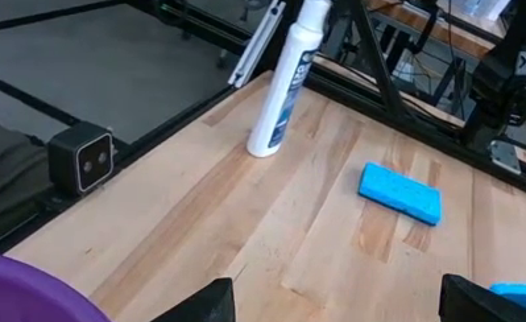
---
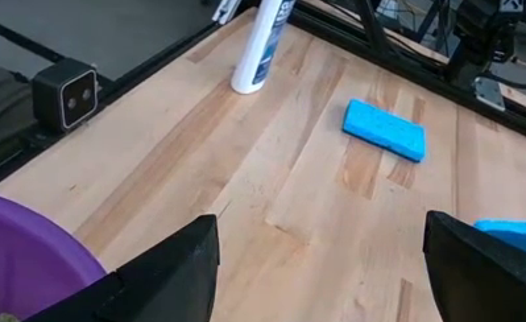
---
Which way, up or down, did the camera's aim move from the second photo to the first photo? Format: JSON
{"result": "up"}
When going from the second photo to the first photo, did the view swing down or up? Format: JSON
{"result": "up"}
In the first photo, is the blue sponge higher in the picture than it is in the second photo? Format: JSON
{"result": "no"}
